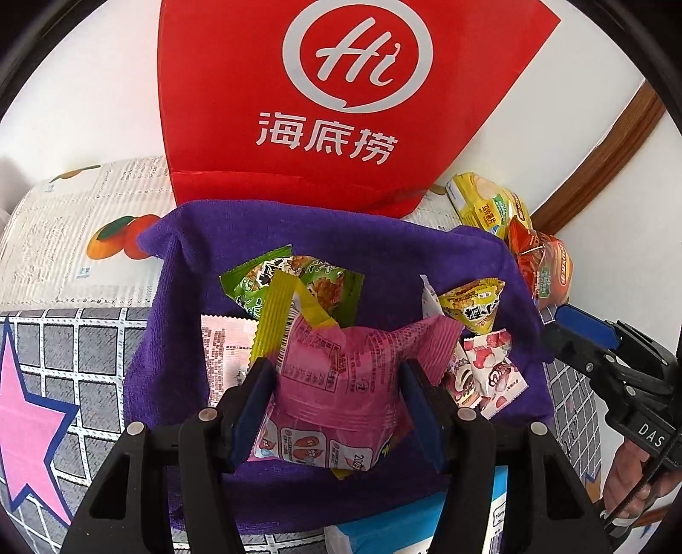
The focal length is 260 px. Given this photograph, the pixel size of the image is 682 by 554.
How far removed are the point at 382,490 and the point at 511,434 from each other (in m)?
0.100

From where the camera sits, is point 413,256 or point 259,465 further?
point 413,256

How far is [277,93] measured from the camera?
115 mm

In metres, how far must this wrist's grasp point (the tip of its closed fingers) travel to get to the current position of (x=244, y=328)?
0.052

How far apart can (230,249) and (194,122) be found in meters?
0.095

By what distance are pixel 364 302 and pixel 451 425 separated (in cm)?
13.8

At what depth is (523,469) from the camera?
0.163 ft

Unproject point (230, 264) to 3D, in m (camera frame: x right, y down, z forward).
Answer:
(-0.076, -0.022, 0.176)

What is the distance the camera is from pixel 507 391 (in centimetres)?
19.9

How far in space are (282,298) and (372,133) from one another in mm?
124

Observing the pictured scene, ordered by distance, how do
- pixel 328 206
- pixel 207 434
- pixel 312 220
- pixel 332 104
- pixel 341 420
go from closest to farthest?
pixel 207 434
pixel 341 420
pixel 332 104
pixel 312 220
pixel 328 206

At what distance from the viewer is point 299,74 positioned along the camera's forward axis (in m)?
0.105

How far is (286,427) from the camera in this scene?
100 millimetres

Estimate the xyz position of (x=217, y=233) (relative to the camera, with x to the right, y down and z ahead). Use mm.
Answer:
(-84, -44, 168)

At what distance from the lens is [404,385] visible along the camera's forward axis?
104 mm

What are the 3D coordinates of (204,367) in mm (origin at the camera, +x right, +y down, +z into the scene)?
(-82, 45, 145)

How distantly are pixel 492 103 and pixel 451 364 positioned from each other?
0.198 meters

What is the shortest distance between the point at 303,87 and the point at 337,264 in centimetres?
13.4

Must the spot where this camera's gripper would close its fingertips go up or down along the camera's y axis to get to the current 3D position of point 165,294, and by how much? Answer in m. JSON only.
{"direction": "up", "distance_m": 0.035}

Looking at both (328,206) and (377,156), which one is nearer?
(377,156)

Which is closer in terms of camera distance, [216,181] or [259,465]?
[259,465]

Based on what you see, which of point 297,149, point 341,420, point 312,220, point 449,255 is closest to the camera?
point 341,420

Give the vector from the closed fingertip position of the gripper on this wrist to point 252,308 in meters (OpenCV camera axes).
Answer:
(-0.049, -0.027, 0.019)

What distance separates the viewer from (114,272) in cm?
15.1

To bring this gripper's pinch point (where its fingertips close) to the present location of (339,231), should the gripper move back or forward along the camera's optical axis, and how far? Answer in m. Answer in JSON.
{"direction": "forward", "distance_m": 0.068}

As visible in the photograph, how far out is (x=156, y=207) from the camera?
188mm

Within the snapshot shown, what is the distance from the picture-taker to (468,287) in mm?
199
